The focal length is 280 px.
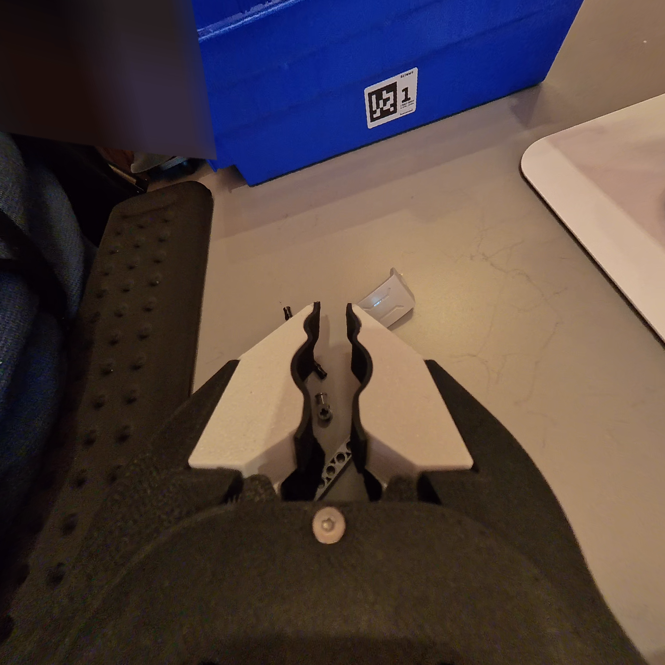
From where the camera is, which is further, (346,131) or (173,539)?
(346,131)

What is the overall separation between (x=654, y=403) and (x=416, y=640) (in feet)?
0.563

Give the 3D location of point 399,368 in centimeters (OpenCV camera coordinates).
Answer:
(2.2, 1.2, 9.1)

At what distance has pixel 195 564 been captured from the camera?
0.045m

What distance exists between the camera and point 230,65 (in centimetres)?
17.3

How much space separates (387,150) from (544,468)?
0.252 metres

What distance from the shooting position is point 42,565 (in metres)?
0.144

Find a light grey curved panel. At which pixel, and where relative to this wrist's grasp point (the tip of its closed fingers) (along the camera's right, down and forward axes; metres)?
[388, 306], offset (0.034, -0.001, 0.016)

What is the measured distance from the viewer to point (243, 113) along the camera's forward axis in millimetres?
200

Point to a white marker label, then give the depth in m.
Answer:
(391, 98), 0.214 m

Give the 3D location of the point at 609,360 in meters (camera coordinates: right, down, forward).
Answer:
(0.143, 0.014, 0.144)

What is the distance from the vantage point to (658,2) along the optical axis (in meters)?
0.238

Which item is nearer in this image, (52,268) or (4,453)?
(4,453)

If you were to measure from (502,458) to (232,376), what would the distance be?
7.5cm

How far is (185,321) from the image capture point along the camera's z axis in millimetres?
200

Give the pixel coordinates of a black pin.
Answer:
[319, 370]

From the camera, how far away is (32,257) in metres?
0.176

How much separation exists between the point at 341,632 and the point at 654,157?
0.294m

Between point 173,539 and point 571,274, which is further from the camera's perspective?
point 571,274

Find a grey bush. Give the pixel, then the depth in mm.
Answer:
(322,408), 161 mm

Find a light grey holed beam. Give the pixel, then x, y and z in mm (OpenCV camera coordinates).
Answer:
[336, 464], at (2, 69, 147)

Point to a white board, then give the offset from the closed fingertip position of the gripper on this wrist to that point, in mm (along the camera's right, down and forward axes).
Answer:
(611, 201), offset (174, -67, 22)

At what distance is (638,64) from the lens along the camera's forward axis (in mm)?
217
